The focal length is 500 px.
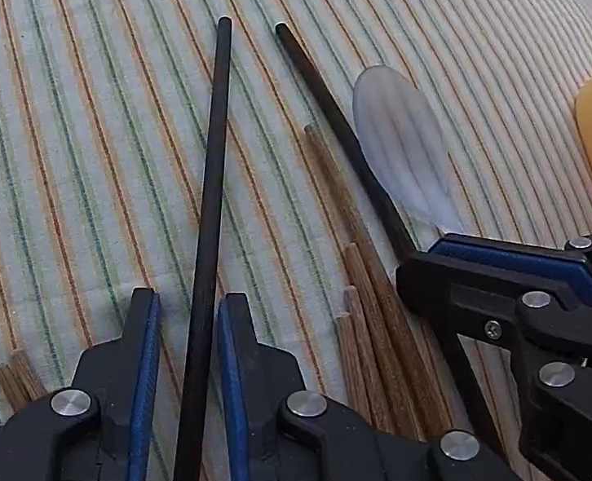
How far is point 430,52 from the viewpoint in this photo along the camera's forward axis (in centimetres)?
18.5

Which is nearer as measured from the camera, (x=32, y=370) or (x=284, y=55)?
(x=32, y=370)

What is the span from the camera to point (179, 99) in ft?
0.47

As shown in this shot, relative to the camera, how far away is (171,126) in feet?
0.46

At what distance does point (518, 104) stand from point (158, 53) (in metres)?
0.15

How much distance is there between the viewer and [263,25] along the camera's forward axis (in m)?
0.16

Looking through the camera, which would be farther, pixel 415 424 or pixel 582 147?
pixel 582 147

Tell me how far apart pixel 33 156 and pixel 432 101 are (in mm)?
137

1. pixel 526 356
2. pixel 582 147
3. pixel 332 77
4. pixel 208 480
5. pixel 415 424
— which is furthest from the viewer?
pixel 582 147

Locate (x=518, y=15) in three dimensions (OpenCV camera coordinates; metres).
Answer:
(0.117, -0.106, 0.217)

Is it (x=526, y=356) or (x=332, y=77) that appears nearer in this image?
(x=526, y=356)

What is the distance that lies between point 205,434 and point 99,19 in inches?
5.03

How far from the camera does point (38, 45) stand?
130mm

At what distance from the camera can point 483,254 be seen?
138mm

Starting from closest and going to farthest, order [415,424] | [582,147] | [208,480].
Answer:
[208,480] → [415,424] → [582,147]

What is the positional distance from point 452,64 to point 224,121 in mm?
103

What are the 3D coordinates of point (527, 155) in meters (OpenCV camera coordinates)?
(0.096, -0.031, 0.189)

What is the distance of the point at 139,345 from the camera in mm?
97

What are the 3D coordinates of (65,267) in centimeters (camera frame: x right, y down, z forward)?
(-5.8, 0.8, 11.8)

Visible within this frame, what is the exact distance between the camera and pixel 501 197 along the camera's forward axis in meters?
0.18

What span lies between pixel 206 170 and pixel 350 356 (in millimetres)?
66

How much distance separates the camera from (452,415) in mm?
148
